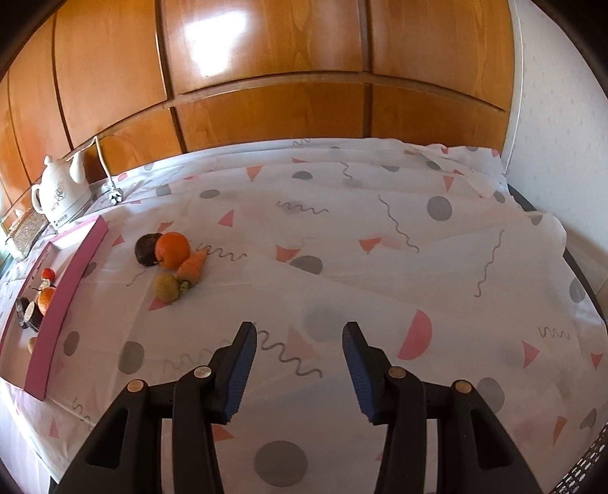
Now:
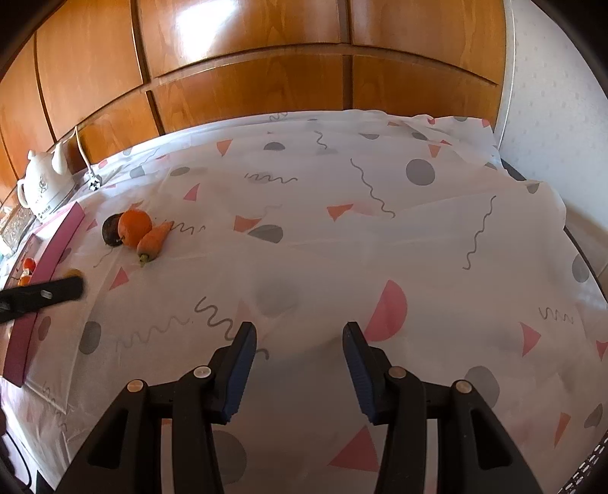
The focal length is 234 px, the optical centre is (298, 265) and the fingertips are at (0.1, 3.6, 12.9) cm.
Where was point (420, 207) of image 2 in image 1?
[440, 242]
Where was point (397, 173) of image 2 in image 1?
[418, 208]
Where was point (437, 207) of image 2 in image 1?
[454, 242]
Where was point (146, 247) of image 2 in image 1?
[188, 272]
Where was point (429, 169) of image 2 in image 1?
[447, 205]
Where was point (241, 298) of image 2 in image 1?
[291, 324]
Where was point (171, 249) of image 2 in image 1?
[212, 274]
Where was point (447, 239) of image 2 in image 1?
[462, 270]
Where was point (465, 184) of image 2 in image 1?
[478, 219]
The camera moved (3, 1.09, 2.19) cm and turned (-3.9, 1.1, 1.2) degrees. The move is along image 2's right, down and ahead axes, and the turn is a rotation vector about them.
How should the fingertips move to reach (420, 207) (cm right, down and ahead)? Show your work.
Match in image 1: (440, 242)
Lens distortion: too large to triangulate
Depth by eye ≈ 17.7 cm
Right of the camera ≈ 10.5 cm
Down from the camera ≈ -5.0 cm
Offset = (right, down, depth) - fingertips = (10.5, -5.0, 17.7) - (0.1, 3.6, 12.9) = (10.4, -8.6, 4.8) cm
Would closing now pinch that exact spot? no
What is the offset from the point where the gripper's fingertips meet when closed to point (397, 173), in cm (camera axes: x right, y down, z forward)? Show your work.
Match in image 1: (418, 208)
Lens distortion: too large to triangulate
Depth by eye ≈ 20.4 cm
Right of the camera ≈ 9.7 cm
Down from the camera ≈ -9.1 cm
Offset = (right, down, depth) - fingertips = (9.7, -9.1, 20.4) - (0.1, 3.6, 12.9) = (9.6, -12.7, 7.5) cm
Would closing now pinch that exact spot? no
